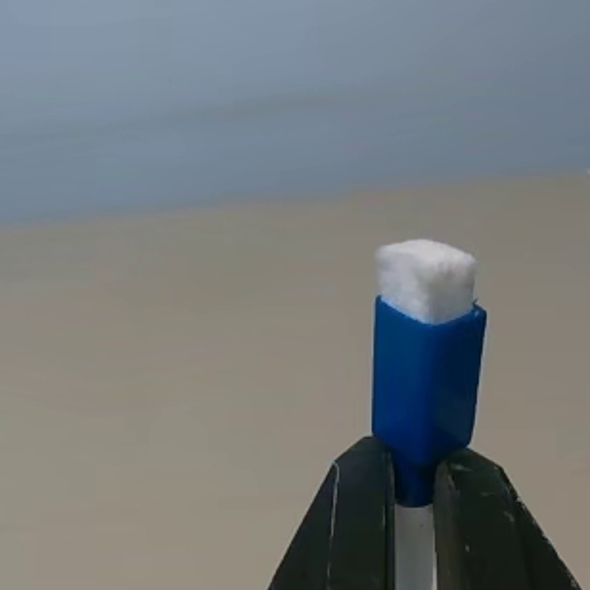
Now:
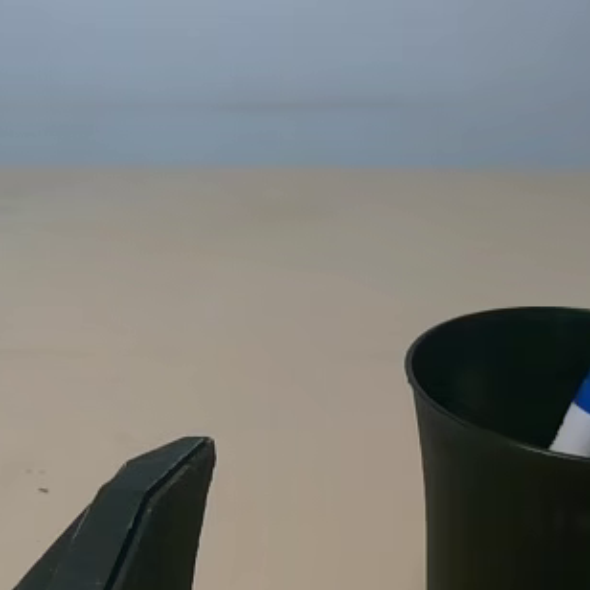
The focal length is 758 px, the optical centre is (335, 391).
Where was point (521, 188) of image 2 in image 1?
[472, 211]
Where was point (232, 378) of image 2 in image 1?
[174, 545]
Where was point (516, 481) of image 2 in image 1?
out of view
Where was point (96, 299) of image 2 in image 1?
[41, 436]
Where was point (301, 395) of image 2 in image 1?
[240, 565]
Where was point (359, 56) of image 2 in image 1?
[300, 59]
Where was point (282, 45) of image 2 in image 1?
[220, 55]
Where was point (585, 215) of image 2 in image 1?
[534, 249]
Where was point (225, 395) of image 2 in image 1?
[166, 573]
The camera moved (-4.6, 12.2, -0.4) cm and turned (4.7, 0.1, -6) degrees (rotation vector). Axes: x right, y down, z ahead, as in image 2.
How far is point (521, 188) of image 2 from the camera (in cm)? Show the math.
Same point in image 1: (472, 211)
Lens distortion: small
Corrected for the turn = (472, 211) rotated by (-4.7, -0.1, 6) degrees = (483, 290)
Disparity in y = 290 - 188 = 102 px
Pixels from centre = 290 - 391 = -101 px
Depth = (focal length * move down - pixels from centre * move ahead) / disparity = (758 * 12.2 - (-101) * (-0.4)) / 102 = (9247.6 - 40.4) / 102 = 9207.2 / 102 = 90.3 cm
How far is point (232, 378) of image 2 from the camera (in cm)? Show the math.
Same point in image 1: (174, 545)
Lens distortion: small
Corrected for the turn = (174, 545) rotated by (-4.7, -0.1, 6) degrees = (151, 593)
Disparity in y = 593 - 378 = 215 px
Pixels from centre = 593 - 391 = 202 px
Depth = (focal length * move down - pixels from centre * move ahead) / disparity = (758 * 12.2 - 202 * (-0.4)) / 215 = (9247.6 - (-80.8)) / 215 = 9328.4 / 215 = 43.4 cm
